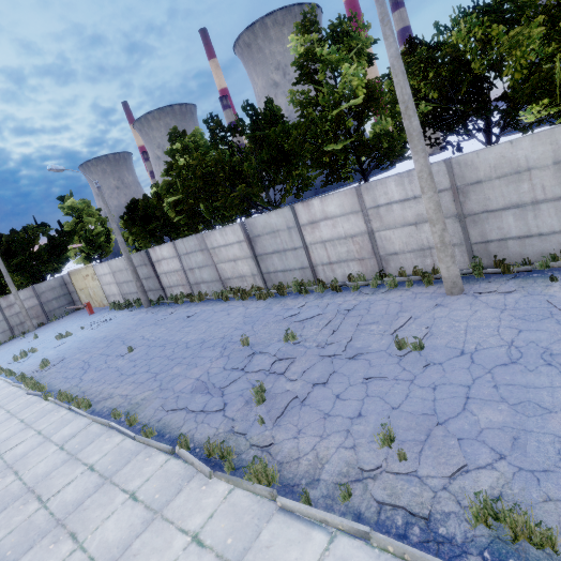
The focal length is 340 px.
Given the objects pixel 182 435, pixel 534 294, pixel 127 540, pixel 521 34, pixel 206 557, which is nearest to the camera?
pixel 206 557

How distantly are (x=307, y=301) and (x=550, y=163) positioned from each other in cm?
859

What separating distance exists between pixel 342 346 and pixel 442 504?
15.7 ft

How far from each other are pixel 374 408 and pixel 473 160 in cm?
785

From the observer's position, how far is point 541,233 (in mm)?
10192

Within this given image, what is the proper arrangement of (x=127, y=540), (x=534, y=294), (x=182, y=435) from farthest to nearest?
(x=534, y=294), (x=182, y=435), (x=127, y=540)

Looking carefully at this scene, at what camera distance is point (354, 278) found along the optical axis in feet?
45.7

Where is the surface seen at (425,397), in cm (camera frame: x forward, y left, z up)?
(681, -270, -217)

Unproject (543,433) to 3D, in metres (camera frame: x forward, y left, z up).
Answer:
(5.40, -3.79, -2.18)

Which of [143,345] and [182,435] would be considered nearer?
[182,435]

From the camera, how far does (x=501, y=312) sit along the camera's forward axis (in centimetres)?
876

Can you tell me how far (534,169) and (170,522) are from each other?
11.8m

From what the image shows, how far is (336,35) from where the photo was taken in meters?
14.5

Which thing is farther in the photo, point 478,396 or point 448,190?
point 448,190

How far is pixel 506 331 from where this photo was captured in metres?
7.97

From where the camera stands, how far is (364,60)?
14647mm

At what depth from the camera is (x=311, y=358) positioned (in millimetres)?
9482

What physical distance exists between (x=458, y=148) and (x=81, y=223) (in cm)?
3402

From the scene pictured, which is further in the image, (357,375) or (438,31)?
(438,31)

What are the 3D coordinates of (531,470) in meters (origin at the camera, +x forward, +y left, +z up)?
(4.94, -3.29, -2.48)

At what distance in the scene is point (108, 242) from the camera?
36.4 m

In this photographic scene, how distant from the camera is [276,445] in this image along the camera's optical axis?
22.3 ft

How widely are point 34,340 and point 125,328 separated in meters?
11.0
